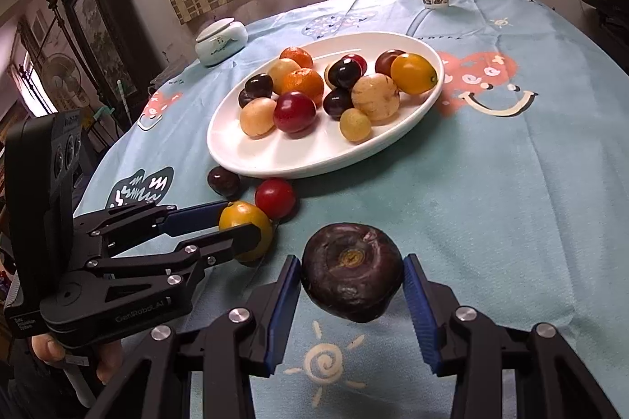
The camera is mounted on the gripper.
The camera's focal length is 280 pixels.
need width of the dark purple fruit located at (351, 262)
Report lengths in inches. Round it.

Roughly 2 in.

